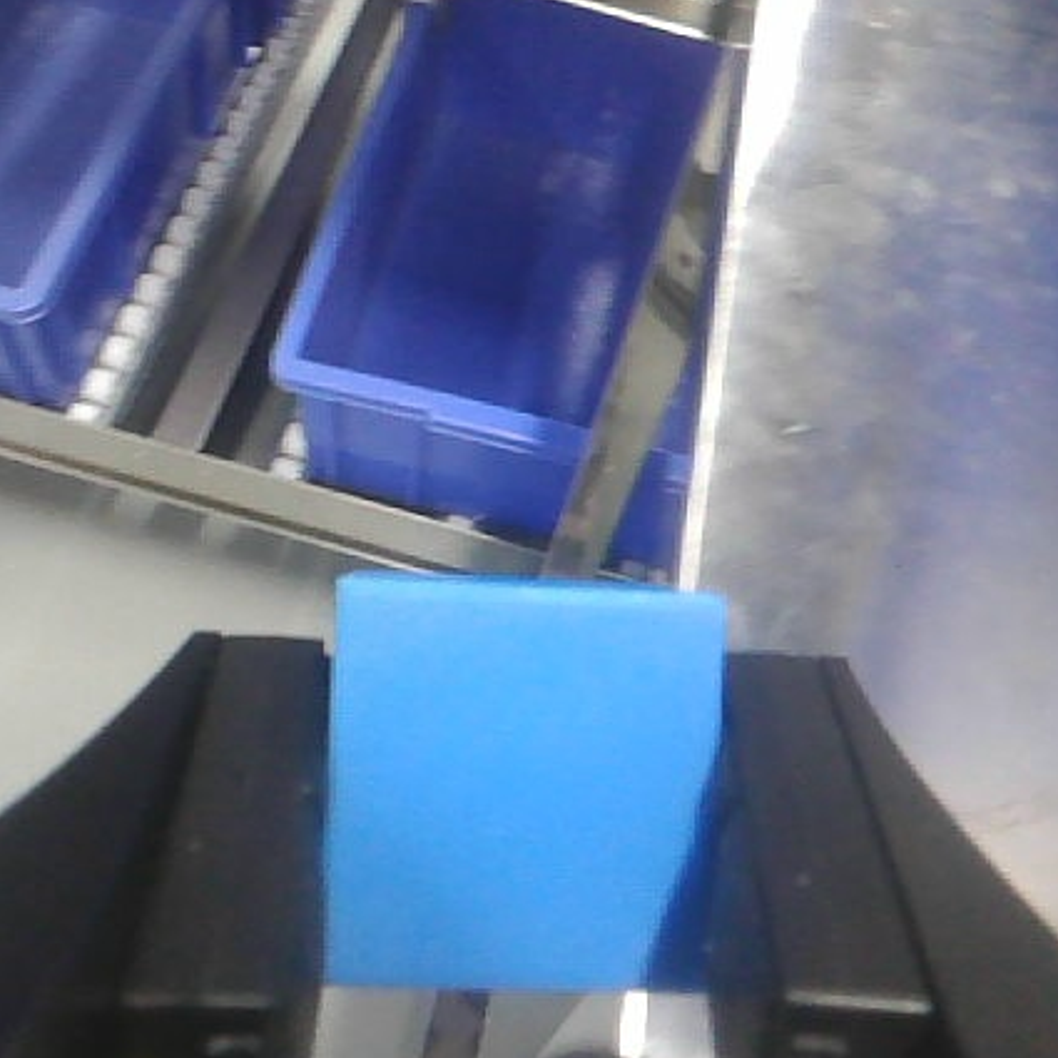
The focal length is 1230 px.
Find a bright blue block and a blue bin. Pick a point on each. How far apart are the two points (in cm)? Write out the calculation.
Bright blue block: pixel (526, 725), depth ≈ 10.4 cm
Blue bin: pixel (476, 270), depth ≈ 97.4 cm
Offset across the image ≈ 17.9 cm
Depth offset = 97.4 - 10.4 = 87.0 cm
Distance = sqrt(offset across the image^2 + depth offset^2) = sqrt(17.9^2 + 87.0^2) = 88.8 cm
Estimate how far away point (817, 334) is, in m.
0.37
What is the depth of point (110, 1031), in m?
0.07
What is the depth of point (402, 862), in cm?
10.5
